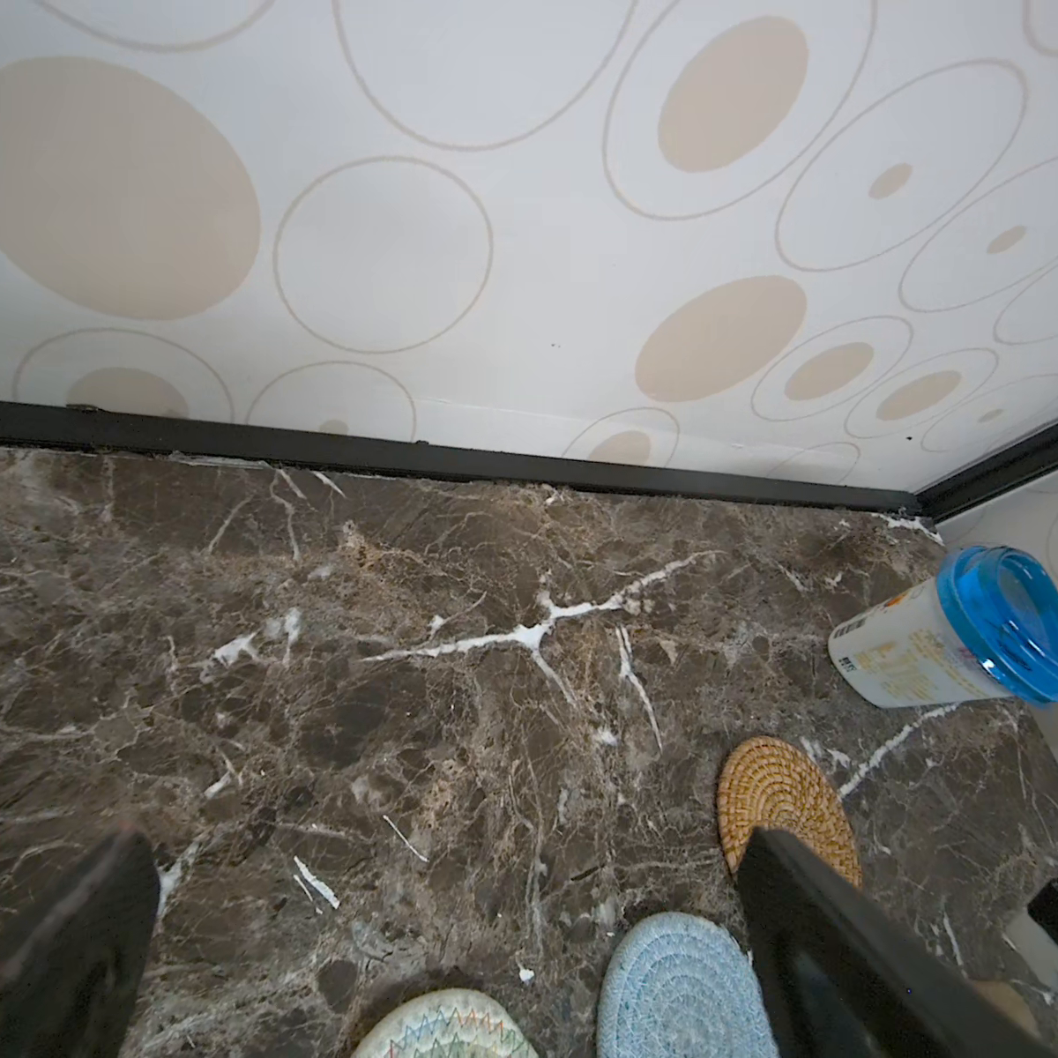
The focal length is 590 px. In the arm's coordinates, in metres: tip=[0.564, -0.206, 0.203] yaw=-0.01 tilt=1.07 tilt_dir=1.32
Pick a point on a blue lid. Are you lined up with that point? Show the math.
Blue lid: at (1019, 625)
Where the gripper would land if it went straight down: (269, 896)
Error right in the image ~ 0.400 m
Error up in the image ~ 0.129 m
Image right, in the arm's axes = (cos(yaw), sin(yaw)) = (cos(-0.01), sin(-0.01)) = (1.000, -0.010)
Image up, in the arm's axes = (-sin(yaw), cos(yaw)) = (0.010, 1.000)
Move = error right * image right + error up * image up = 0.400 * (1.000, -0.010) + 0.129 * (0.010, 1.000) = (0.401, 0.125) m
Goal = tip + move = (0.564, -0.206) + (0.401, 0.125) = (0.965, -0.081) m
Length of the move = sqrt(0.401**2 + 0.125**2) = 0.420 m
Lined up (within 0.02 m)? 0.420 >= 0.02, so no
